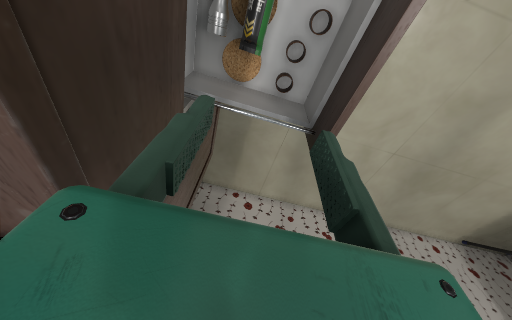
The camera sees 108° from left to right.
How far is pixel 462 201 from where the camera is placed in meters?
1.226

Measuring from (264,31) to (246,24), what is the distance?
0.131 ft

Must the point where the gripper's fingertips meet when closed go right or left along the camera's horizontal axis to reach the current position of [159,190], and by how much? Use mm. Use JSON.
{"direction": "left", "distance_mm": 47}

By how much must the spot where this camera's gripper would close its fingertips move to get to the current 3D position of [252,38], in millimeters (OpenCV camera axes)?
(-15, -232, 258)

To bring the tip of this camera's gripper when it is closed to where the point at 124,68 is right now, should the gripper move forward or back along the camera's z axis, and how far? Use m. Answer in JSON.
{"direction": "forward", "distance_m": 0.024}

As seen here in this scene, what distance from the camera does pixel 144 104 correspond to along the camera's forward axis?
8.49 inches

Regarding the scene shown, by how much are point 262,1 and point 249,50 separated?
0.097 metres

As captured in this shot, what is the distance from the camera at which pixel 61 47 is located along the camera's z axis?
0.362 feet

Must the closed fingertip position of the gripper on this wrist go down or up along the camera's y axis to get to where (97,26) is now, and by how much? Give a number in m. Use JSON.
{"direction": "up", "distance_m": 0.065}

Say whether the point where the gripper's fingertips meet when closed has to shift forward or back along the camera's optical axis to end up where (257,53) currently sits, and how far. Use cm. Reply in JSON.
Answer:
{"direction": "forward", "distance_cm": 30.0}

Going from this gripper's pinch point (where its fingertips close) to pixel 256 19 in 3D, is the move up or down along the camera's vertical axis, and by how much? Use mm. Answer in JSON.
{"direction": "up", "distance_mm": 256}

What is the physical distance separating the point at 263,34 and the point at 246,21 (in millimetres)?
42

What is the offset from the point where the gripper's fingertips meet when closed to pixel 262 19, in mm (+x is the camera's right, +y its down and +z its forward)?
(5, -257, 238)

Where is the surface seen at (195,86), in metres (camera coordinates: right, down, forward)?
(-0.141, -0.171, 0.438)

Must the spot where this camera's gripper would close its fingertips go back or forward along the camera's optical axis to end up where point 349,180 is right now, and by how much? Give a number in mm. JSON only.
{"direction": "back", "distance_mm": 46}

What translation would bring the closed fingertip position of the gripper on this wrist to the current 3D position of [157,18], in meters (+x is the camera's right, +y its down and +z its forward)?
(-0.111, -0.121, 0.054)

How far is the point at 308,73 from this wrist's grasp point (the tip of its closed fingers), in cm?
42.0

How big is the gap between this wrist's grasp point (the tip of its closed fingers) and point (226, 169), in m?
1.073

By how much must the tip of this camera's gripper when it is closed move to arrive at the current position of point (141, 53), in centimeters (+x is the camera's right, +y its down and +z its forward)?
(-12.1, -7.8, 4.3)

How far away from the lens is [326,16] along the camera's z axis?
1.360ft
